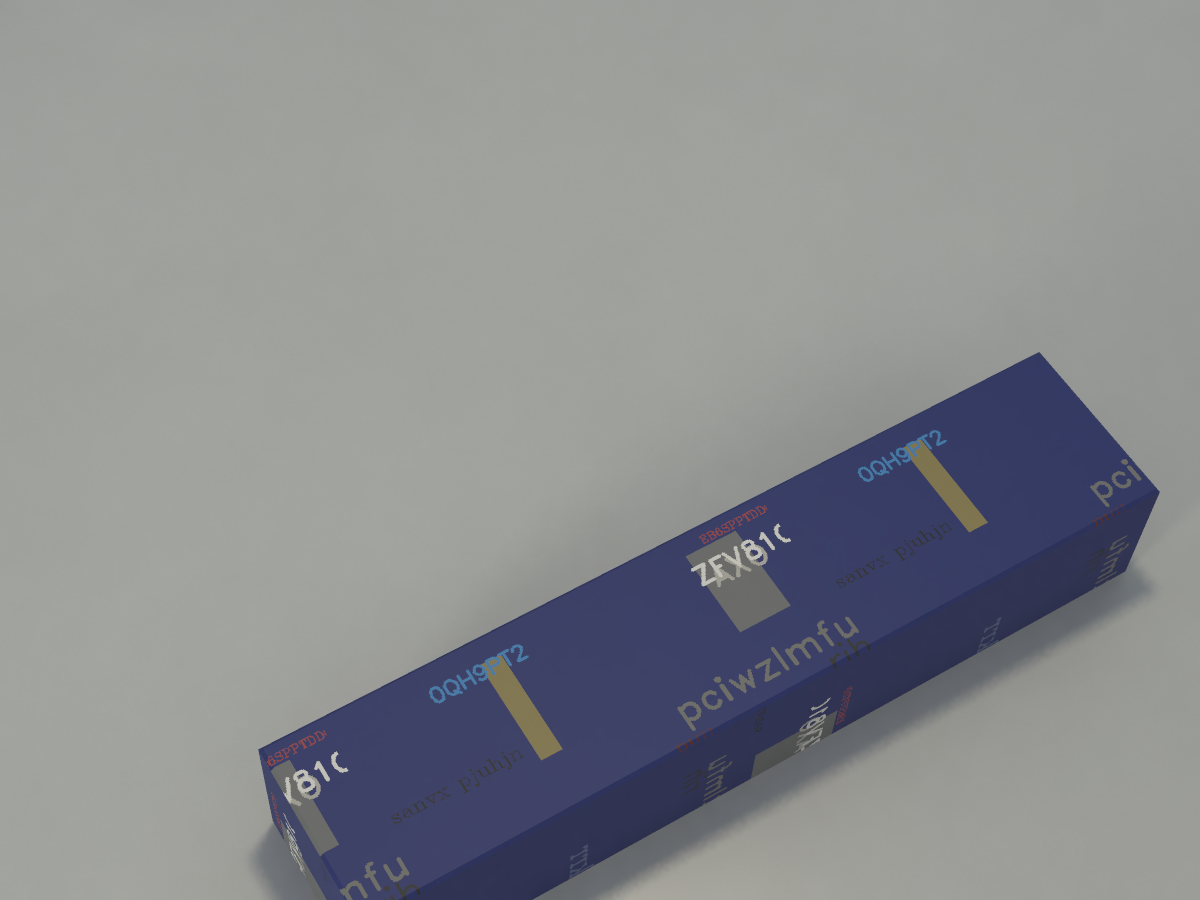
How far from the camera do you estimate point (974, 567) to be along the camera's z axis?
1.594ft

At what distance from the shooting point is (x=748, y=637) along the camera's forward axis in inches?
18.69

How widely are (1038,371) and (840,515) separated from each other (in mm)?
60

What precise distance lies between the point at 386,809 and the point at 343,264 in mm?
166

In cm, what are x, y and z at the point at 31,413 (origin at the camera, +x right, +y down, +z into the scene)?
(-13.2, -0.9, 54.2)

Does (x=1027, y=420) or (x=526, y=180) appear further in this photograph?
(x=526, y=180)

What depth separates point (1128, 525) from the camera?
1.653ft

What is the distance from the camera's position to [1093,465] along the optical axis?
0.501m

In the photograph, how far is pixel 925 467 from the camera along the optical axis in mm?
499

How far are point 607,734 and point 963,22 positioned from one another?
0.825ft

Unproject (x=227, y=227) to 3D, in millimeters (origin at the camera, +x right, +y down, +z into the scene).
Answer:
(-92, -55, 574)

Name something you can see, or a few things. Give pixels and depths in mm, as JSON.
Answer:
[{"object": "box", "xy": [712, 653], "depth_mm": 472}]

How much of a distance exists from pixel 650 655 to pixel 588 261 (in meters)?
0.134

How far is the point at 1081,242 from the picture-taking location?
58.0 cm

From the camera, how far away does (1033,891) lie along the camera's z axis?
48.4 centimetres

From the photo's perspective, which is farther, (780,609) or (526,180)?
(526,180)

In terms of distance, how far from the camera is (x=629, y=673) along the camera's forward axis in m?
0.469

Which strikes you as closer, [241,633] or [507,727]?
[507,727]
